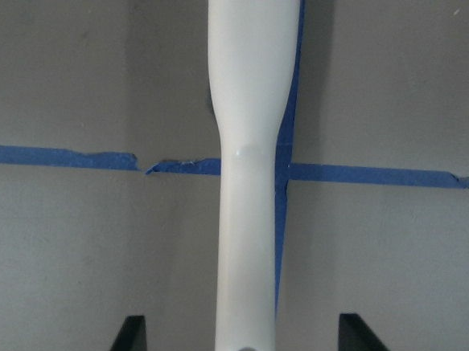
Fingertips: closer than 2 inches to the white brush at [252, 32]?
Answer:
nope
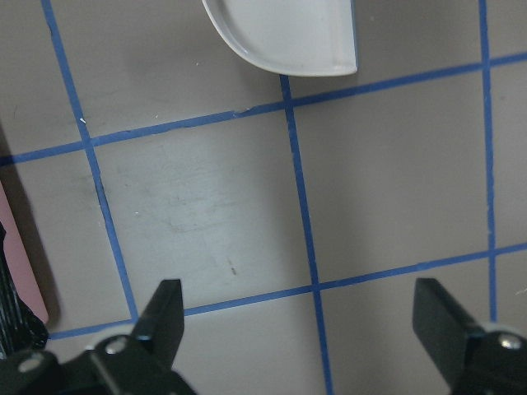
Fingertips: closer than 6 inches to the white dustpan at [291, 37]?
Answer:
nope
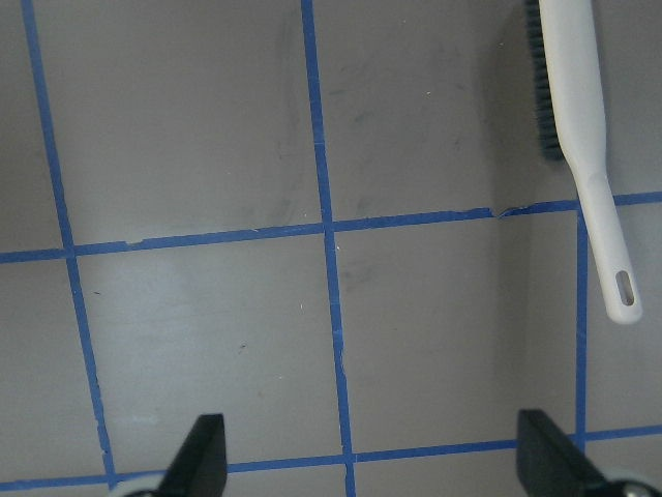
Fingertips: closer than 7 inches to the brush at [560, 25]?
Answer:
nope
